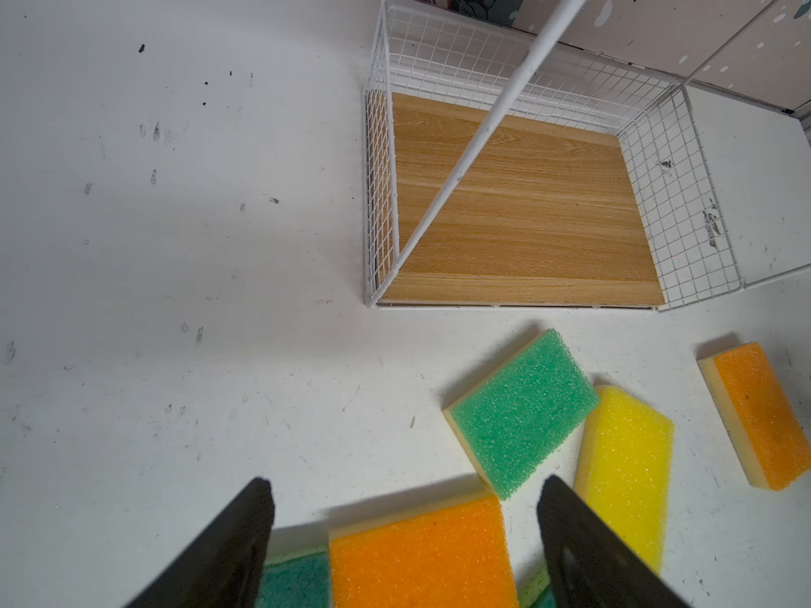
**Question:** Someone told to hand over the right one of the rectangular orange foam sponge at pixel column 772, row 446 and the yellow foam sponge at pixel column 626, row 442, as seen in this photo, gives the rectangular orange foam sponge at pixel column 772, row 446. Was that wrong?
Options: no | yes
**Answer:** no

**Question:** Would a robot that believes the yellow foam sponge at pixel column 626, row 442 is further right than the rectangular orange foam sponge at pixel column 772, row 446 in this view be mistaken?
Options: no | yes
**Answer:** yes

